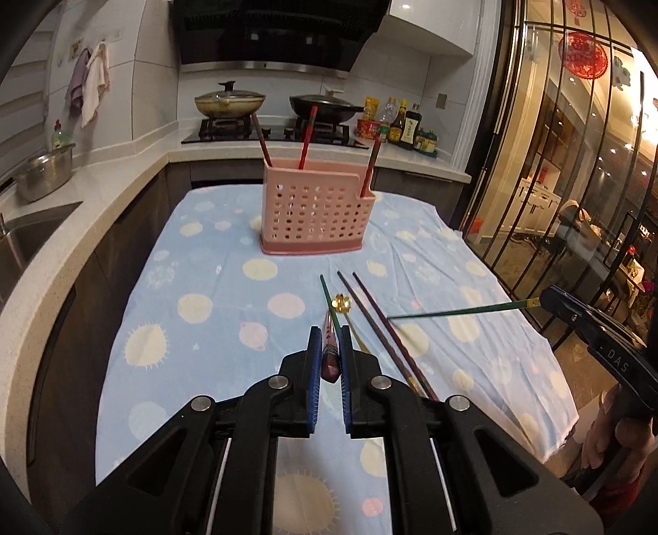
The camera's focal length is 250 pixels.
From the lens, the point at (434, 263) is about 47.7 cm away.
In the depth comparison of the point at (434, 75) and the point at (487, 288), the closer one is the point at (487, 288).
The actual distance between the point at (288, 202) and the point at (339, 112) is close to 80.1 cm.
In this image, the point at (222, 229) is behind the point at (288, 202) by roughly 7.9 cm.
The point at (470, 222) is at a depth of 115.5 cm.
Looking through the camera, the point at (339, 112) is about 92.4 cm away.
